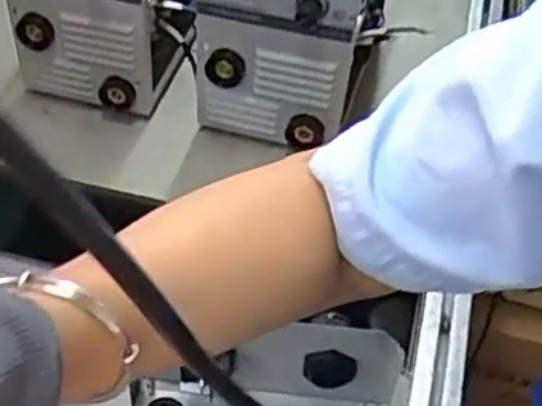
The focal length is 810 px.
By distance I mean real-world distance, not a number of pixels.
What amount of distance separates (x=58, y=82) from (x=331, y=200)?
60.1 cm

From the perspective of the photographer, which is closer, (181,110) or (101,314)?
(101,314)

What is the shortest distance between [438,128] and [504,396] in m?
1.171

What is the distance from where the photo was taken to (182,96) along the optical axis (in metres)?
0.896

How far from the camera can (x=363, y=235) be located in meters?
0.347

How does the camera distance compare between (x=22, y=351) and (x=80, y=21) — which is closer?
(x=22, y=351)

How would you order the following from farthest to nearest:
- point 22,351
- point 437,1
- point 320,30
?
point 437,1 → point 320,30 → point 22,351

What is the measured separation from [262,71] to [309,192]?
45.8 centimetres

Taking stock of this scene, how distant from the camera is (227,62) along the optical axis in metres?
0.794

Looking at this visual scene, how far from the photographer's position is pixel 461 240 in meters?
0.322

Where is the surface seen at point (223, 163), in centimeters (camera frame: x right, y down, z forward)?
(-4.9, -4.1, 84.1)

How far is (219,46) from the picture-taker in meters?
0.789

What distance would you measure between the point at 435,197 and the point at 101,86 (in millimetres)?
596

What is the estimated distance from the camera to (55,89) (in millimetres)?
881

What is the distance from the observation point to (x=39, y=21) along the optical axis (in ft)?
2.673

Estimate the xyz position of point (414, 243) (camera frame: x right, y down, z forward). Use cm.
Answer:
(5.7, 1.7, 33.2)

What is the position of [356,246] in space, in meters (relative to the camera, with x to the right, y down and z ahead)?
(0.037, 0.019, 0.354)

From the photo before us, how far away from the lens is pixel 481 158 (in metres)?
0.301

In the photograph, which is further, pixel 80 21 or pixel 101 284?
pixel 80 21

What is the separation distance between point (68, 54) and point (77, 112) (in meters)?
0.077

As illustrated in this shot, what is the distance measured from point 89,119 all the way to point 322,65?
0.283 m

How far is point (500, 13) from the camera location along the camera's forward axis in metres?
1.085

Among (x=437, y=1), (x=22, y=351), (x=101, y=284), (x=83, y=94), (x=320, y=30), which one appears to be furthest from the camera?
(x=437, y=1)
